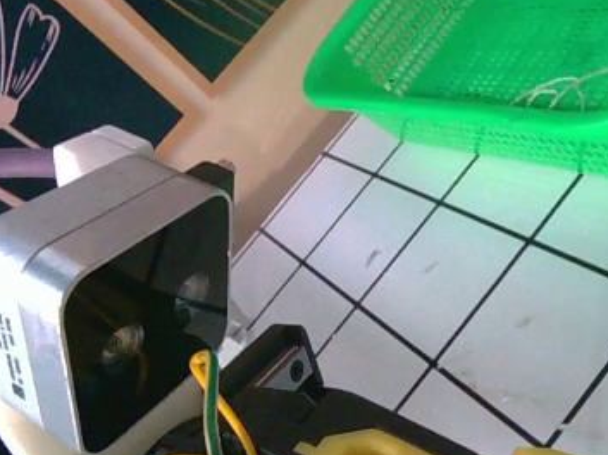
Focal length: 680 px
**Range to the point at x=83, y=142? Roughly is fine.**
15 cm or so.

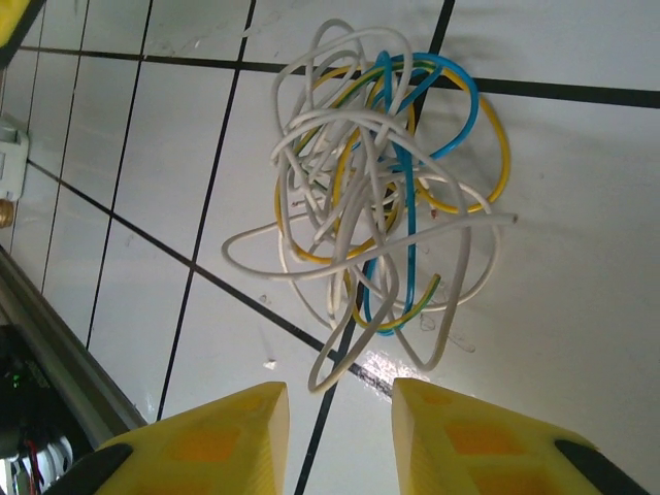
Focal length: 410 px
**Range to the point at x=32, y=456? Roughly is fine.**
31 cm or so.

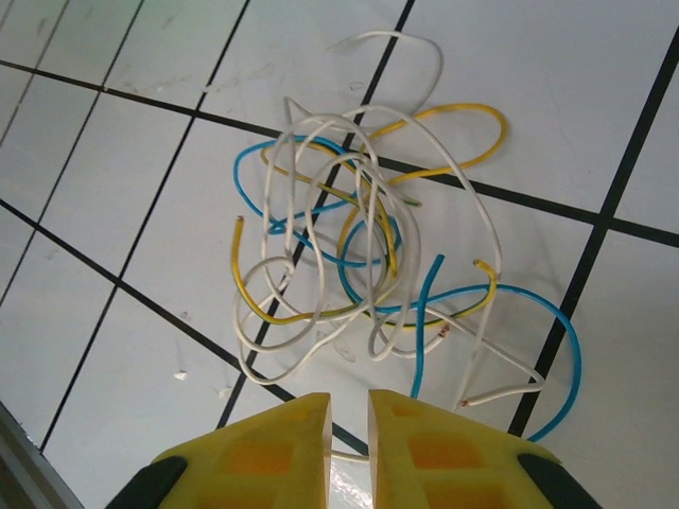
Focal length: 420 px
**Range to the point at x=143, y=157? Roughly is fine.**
24 cm or so.

